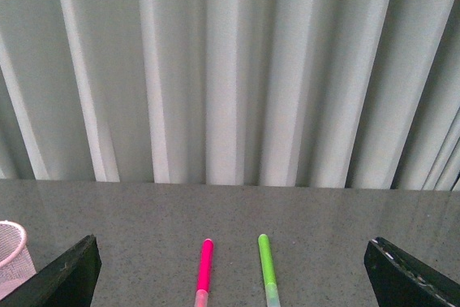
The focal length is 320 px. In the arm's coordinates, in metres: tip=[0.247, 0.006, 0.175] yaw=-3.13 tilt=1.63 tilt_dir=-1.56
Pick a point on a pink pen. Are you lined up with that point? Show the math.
Pink pen: pixel (202, 278)
Where the gripper would land if lowered vertically: below the image
Error right in the image ≈ -0.014 m
Error up in the image ≈ 0.235 m
Image right, in the arm's axes = (cos(yaw), sin(yaw)) = (cos(-3.13), sin(-3.13)) = (-1.000, -0.012)
Image up, in the arm's axes = (-sin(yaw), cos(yaw)) = (0.012, -1.000)
Move = error right × image right + error up × image up = -0.014 × (-1.000, -0.012) + 0.235 × (0.012, -1.000) = (0.017, -0.235) m
Target = tip + move = (0.247, 0.006) + (0.017, -0.235) = (0.264, -0.229) m
Distance to move = √(0.017² + (-0.235)²) = 0.236 m
Lined up (within 0.02 m)? 0.236 ≥ 0.02, so no
